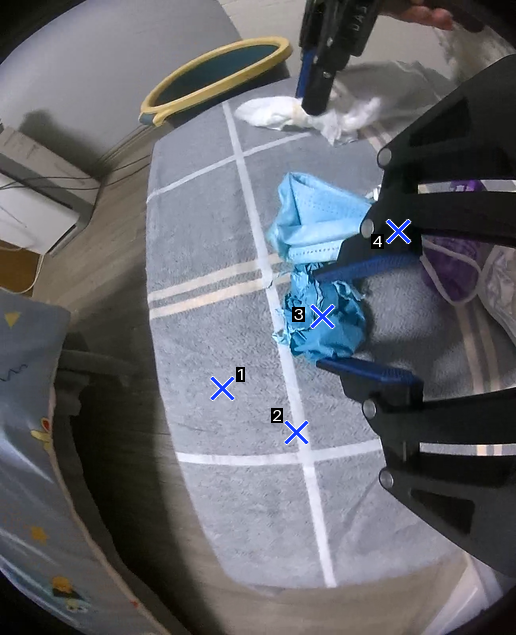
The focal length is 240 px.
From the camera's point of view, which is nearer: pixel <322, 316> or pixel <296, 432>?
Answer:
pixel <322, 316>
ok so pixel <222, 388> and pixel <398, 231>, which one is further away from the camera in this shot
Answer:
pixel <222, 388>
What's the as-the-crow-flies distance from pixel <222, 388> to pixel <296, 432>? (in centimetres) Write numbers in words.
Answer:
six centimetres
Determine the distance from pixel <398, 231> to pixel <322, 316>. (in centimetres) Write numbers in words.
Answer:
six centimetres
